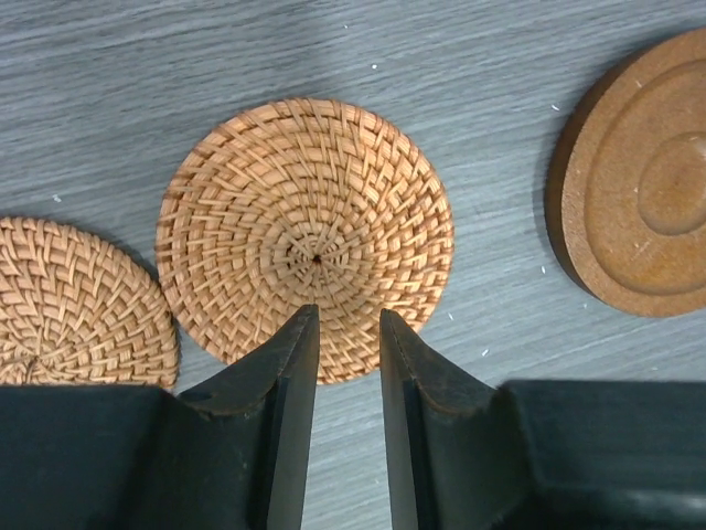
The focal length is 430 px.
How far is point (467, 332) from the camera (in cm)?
18.1
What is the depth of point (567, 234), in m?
0.163
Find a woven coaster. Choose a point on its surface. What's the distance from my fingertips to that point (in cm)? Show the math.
Where the fingertips would meet: at (346, 316), depth ≈ 14.9 cm
Woven coaster: at (305, 203), depth ≈ 15.1 cm
Ahead = object depth - fingertip depth = 15.1 - 14.9 = 0.2 cm
Right of the fingertips ≈ -1.5 cm
Down from the fingertips ≈ -3.9 cm
Total distance = √(ahead² + right² + down²) = √(0.2² + (-1.5)² + (-3.9)²) = 4.2 cm
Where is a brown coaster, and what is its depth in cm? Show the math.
Pixel: (626, 184)
Edge pixels: (626, 61), (626, 310)
Size in the image = 310 - 61 = 249 px
Actual size ≈ 9.6 cm
Distance from the camera = focal length · actual size / size in the image = 430 · 9.6 / 249 = 16.6 cm
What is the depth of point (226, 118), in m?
0.143
